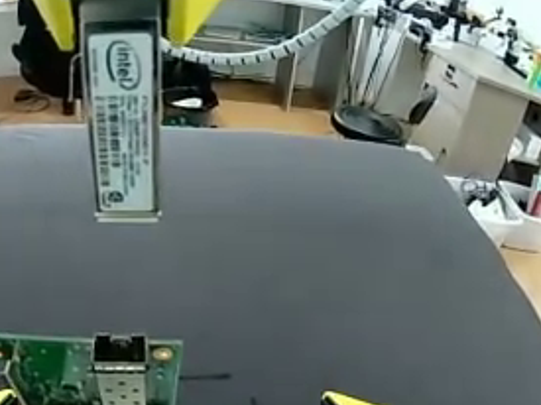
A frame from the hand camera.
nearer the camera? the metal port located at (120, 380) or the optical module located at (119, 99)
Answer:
The optical module
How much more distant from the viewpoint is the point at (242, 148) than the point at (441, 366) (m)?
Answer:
0.219 m
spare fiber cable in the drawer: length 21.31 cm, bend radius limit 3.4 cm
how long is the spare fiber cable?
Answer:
The spare fiber cable is 21.31 cm long.
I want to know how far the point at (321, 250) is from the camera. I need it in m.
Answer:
0.402 m
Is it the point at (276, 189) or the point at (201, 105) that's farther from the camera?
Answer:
The point at (201, 105)
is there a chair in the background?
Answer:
Yes, there is.
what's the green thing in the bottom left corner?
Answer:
A green circuit board
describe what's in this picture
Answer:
A yellow gripper holds a labelled metal module above a grey table with a green circuit board on it, with a cluttered workspace behind.
